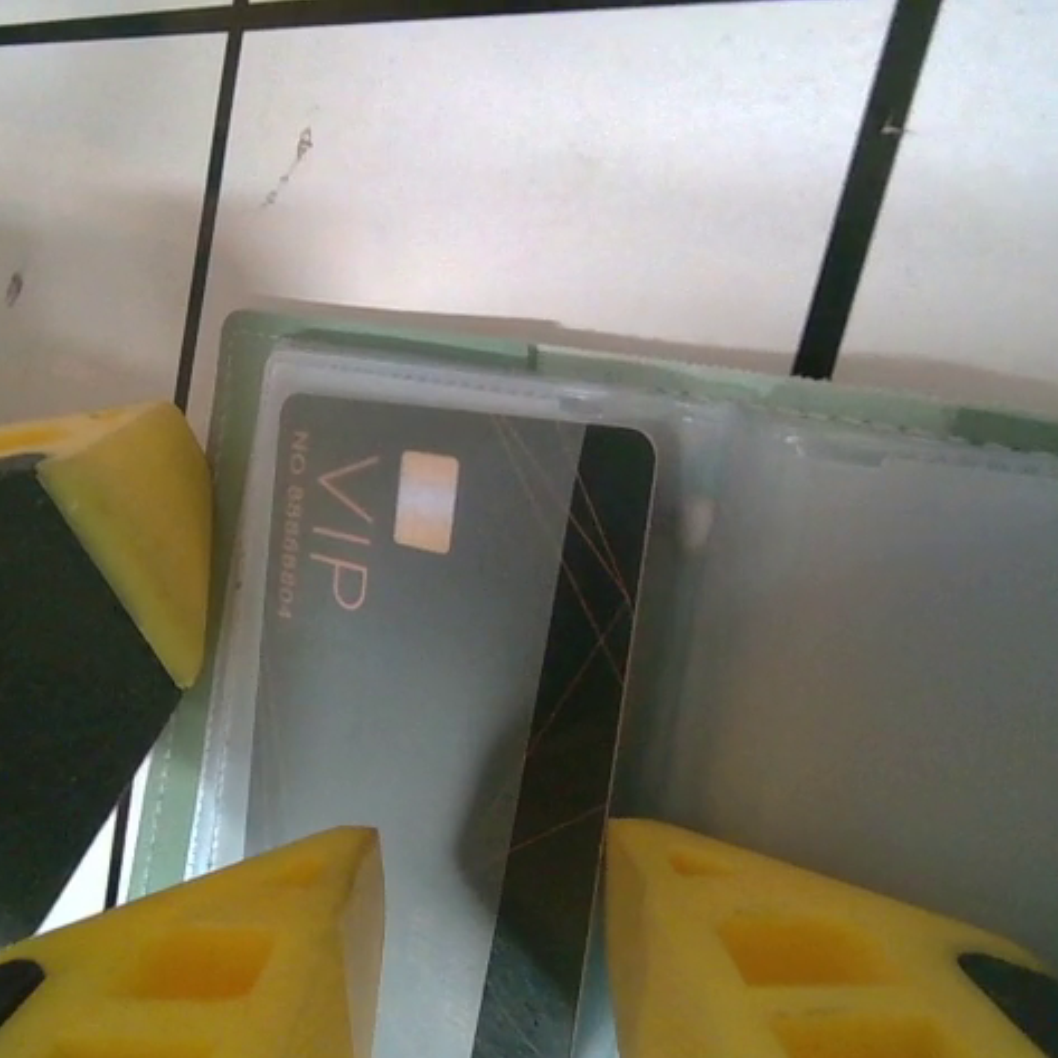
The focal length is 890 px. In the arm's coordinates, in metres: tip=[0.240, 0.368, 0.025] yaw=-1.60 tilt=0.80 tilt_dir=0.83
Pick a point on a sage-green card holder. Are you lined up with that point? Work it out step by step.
Sage-green card holder: pixel (1012, 430)
Where the gripper would land if lowered vertically: (533, 851)
Error right in the picture ~ 0.048 m
Error up in the picture ~ 0.042 m
Picture right, in the arm's axes = (cos(yaw), sin(yaw)) = (cos(-1.60), sin(-1.60)) = (-0.029, -1.000)
Picture up, in the arm's axes = (-sin(yaw), cos(yaw)) = (1.000, -0.029)
Move = error right * picture right + error up * picture up = 0.048 * (-0.029, -1.000) + 0.042 * (1.000, -0.029) = (0.041, -0.049) m
Target = tip + move = (0.240, 0.368) + (0.041, -0.049) = (0.281, 0.319) m
Length of the move = sqrt(0.041**2 + (-0.049)**2) = 0.064 m
Lined up (within 0.02 m)? 0.064 >= 0.02, so no
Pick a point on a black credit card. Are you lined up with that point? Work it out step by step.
Black credit card: pixel (432, 605)
Where the gripper would land if lowered vertically: (533, 851)
Error right in the picture ~ -0.013 m
Error up in the picture ~ 0.028 m
Picture right, in the arm's axes = (cos(yaw), sin(yaw)) = (cos(-1.60), sin(-1.60)) = (-0.029, -1.000)
Picture up, in the arm's axes = (-sin(yaw), cos(yaw)) = (1.000, -0.029)
Move = error right * picture right + error up * picture up = -0.013 * (-0.029, -1.000) + 0.028 * (1.000, -0.029) = (0.028, 0.012) m
Target = tip + move = (0.240, 0.368) + (0.028, 0.012) = (0.268, 0.380) m
Length of the move = sqrt(0.028**2 + 0.012**2) = 0.030 m
Lined up (within 0.02 m)? 0.030 >= 0.02, so no
